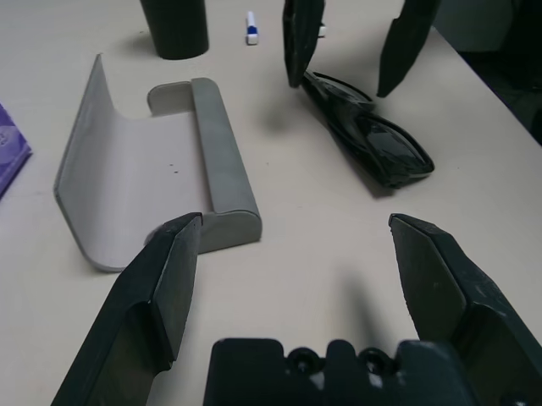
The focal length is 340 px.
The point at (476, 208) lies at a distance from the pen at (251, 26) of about 33.4 cm.
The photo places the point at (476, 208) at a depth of 17.9 cm.
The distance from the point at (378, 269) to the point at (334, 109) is 12.7 cm.
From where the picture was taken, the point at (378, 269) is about 15.5 cm away.
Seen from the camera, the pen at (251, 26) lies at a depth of 39.7 cm.
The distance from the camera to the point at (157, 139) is 24.2 cm.
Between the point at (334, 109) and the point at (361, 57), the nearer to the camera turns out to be the point at (334, 109).
